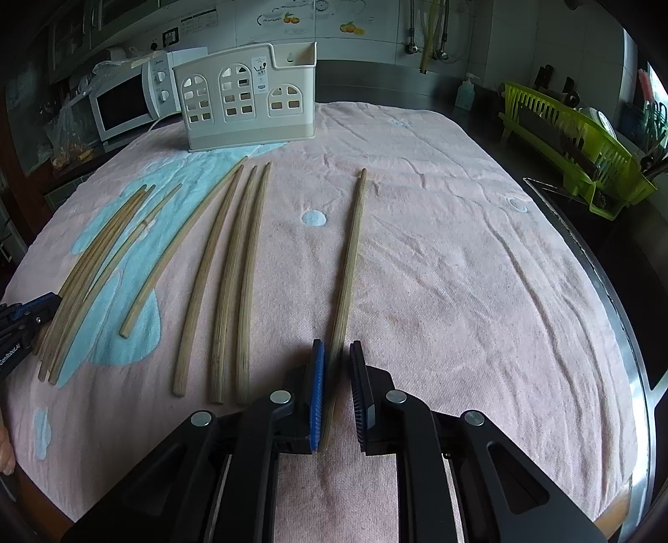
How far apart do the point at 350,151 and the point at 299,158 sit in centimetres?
6.3

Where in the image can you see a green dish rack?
(576, 142)

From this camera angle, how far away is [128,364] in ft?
0.379

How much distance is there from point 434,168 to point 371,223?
0.142 metres

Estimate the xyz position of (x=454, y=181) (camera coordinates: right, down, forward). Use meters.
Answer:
(0.133, -0.112, 0.243)

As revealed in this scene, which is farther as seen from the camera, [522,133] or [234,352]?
[522,133]

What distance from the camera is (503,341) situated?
13.0cm

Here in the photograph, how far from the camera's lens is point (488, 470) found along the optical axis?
0.042 metres

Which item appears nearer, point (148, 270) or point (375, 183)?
point (148, 270)

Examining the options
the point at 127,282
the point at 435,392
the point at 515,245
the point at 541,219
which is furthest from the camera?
the point at 541,219

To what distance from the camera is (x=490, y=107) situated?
0.658 m

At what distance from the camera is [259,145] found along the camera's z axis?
0.296m

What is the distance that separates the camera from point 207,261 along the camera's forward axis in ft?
0.536

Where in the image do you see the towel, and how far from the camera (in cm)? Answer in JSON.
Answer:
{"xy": [459, 272], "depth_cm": 16.4}

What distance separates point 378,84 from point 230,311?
1.111 m

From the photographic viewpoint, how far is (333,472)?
9.0 centimetres

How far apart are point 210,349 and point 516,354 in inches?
7.04

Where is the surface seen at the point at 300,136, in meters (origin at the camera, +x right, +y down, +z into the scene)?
(-0.044, -0.200, 0.305)

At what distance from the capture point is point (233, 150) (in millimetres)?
286
